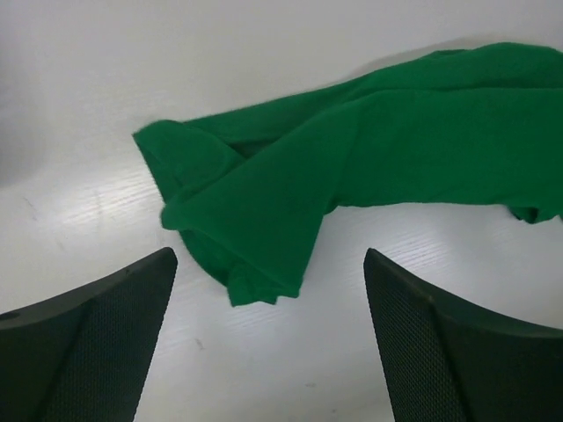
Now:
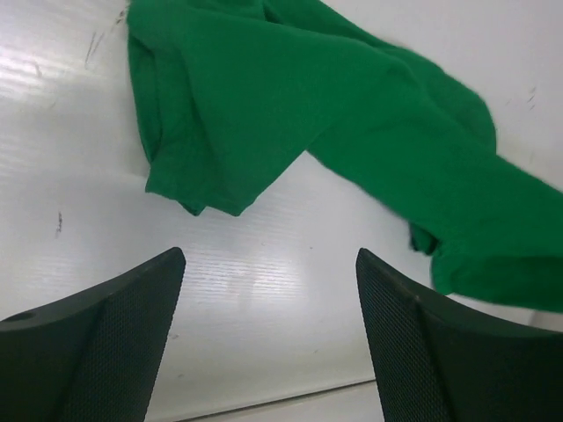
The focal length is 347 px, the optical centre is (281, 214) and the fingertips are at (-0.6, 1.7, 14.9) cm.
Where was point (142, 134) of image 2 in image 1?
[211, 273]
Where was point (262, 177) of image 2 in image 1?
[296, 262]
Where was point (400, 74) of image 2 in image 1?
[377, 103]
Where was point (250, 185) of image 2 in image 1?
[288, 273]
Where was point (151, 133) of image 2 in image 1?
[216, 269]
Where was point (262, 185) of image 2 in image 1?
[301, 266]
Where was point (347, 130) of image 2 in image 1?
[363, 174]
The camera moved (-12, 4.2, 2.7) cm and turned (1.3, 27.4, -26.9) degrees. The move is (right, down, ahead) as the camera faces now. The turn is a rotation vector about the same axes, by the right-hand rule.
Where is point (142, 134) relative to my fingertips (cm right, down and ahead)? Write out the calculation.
In image 1: (211, 273)
Lens distortion: small
Corrected for the turn = (211, 273) rotated by (-1.3, -27.4, 26.9) degrees = (-22, 203)
Disparity in x = -22 - 142 = -164 px
Pixels from centre = -22 - 281 = -303 px
Depth = (focal length × move right - pixels from centre × move ahead) / disparity = (347 × (-12) - (-303) × 2.7) / (-164) = (-4164 - (-818.1)) / (-164) = -3345.9 / (-164) = 20.4 cm
Right of the camera = (x - centre x) × depth / focal length = (142 - 281) × 20.4 / 347 = -8.2 cm
Down from the camera = (y - centre y) × depth / focal length = (134 - 214) × 20.4 / 347 = -4.7 cm
Offset = (right, down, depth) - fingertips = (-8.2, -4.7, 20.4) - (-0.6, 1.7, 14.9) = (-7.6, -6.4, 5.5) cm
Would the fingertips close on that exact spot? no
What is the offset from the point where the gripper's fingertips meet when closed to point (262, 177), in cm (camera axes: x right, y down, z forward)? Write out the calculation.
In image 1: (296, 262)
Lens distortion: small
Corrected for the turn = (296, 262) rotated by (-1.3, -27.4, 26.9) degrees = (96, 236)
Disparity in x = 96 - 262 = -166 px
Pixels from centre = 96 - 281 = -185 px
Depth = (focal length × move right - pixels from centre × move ahead) / disparity = (347 × (-12) - (-185) × 2.7) / (-166) = (-4164 - (-499.5)) / (-166) = -3664.5 / (-166) = 22.1 cm
Right of the camera = (x - centre x) × depth / focal length = (262 - 281) × 22.1 / 347 = -1.2 cm
Down from the camera = (y - centre y) × depth / focal length = (177 - 214) × 22.1 / 347 = -2.4 cm
Offset = (right, down, depth) - fingertips = (-1.2, -2.4, 22.1) - (-0.6, 1.7, 14.9) = (-0.6, -4.1, 7.2) cm
Would the fingertips close on that exact spot? no
